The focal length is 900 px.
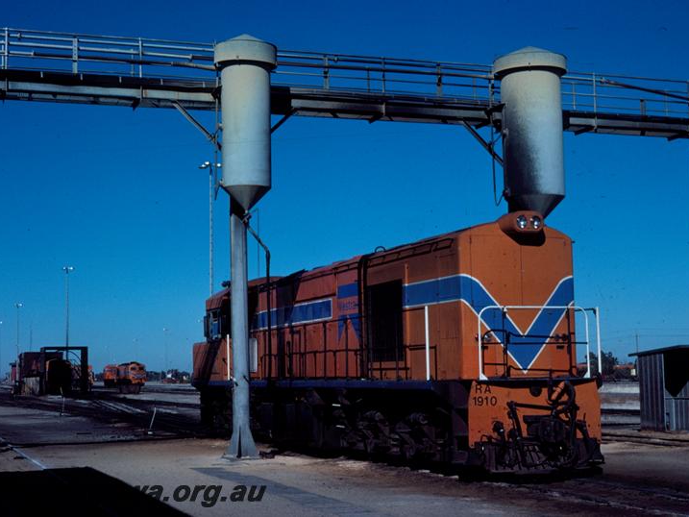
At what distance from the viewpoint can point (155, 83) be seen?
21566mm

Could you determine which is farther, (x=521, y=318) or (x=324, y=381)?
(x=324, y=381)

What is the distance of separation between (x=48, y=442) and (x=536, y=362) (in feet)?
52.9

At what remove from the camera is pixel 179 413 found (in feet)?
141

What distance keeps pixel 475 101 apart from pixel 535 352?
357 inches

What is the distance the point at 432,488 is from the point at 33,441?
646 inches

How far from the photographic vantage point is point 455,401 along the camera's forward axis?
50.3 feet

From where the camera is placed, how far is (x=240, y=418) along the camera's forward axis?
2086cm

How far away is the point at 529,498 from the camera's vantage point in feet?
44.8

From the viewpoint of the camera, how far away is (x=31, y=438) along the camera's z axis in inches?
1114

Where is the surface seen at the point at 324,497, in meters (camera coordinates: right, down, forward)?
(-0.31, 3.67, 13.82)

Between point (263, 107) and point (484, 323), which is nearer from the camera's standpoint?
point (484, 323)

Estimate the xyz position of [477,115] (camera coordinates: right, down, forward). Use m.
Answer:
(3.45, -3.71, 23.47)

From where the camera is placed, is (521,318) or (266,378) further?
(266,378)

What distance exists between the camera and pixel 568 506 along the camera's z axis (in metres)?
12.6

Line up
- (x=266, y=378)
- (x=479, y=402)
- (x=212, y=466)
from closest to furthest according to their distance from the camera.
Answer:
(x=479, y=402) → (x=212, y=466) → (x=266, y=378)

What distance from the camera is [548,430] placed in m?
15.1

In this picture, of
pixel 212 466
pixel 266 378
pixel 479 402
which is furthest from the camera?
pixel 266 378

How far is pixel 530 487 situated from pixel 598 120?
13097mm

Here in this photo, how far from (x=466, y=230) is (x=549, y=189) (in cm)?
580

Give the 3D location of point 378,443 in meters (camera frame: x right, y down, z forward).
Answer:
(0.68, 3.74, 18.23)

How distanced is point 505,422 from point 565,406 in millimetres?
1085

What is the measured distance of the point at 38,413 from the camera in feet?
144
